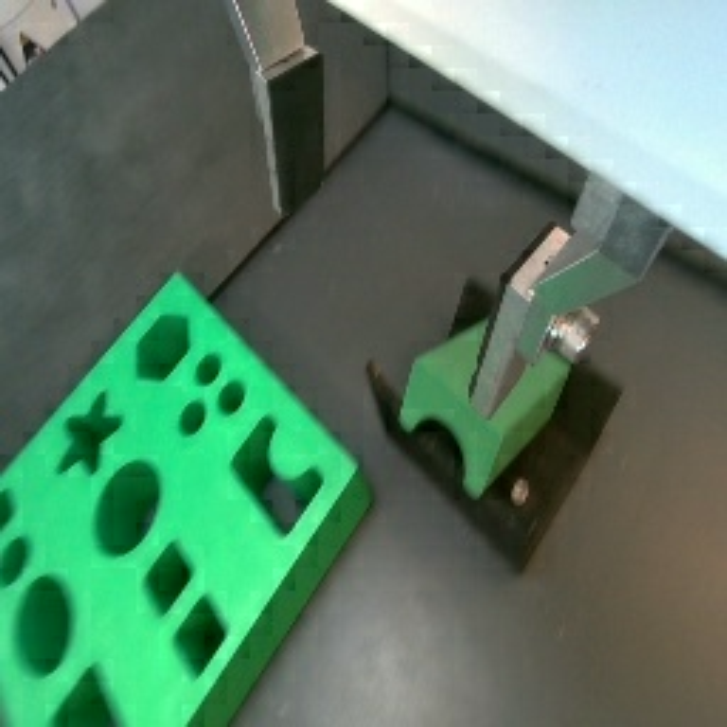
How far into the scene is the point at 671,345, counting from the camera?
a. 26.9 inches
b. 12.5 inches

b. 12.5 inches

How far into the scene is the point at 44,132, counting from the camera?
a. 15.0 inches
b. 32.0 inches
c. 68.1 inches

a. 15.0 inches

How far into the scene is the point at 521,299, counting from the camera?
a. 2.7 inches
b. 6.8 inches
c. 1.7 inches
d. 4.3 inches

d. 4.3 inches

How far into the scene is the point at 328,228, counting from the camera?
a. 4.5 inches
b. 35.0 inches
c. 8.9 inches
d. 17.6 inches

d. 17.6 inches

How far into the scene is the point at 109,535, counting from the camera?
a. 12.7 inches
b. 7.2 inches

a. 12.7 inches

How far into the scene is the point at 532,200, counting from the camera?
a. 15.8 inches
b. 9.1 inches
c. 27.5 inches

a. 15.8 inches

